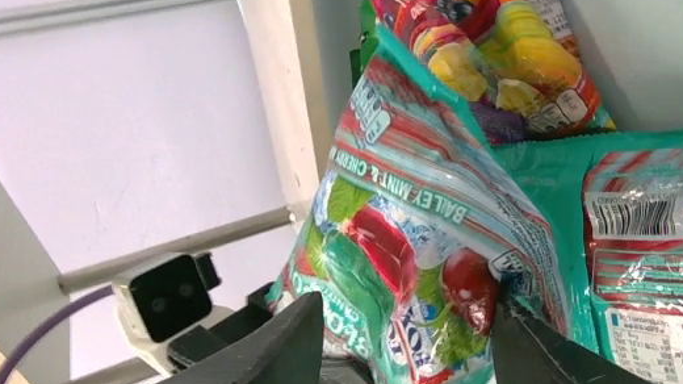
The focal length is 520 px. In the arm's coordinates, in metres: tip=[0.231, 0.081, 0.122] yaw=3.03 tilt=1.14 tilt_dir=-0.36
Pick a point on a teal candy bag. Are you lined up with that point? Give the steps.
Teal candy bag: pixel (658, 216)
Spot straight below the gripper: (430, 286)
Offset right in the image ≈ 0.011 m
Offset up in the image ≈ 0.007 m
Image right, in the arm's axes = (cos(yaw), sin(yaw)) = (cos(3.03), sin(3.03)) = (-0.994, 0.111)
Image up, in the arm's axes = (-sin(yaw), cos(yaw)) = (-0.111, -0.994)
Move = offset right · image right + offset up · image up = 0.011 · (-0.994, 0.111) + 0.007 · (-0.111, -0.994) = (-0.012, -0.006) m
Goal = tip + move = (0.231, 0.081) + (-0.012, -0.006) = (0.219, 0.075) m
Distance to move = √((-0.012)² + (-0.006)²) = 0.013 m
Lined up (within 0.02 m)? 0.013 < 0.02, so yes
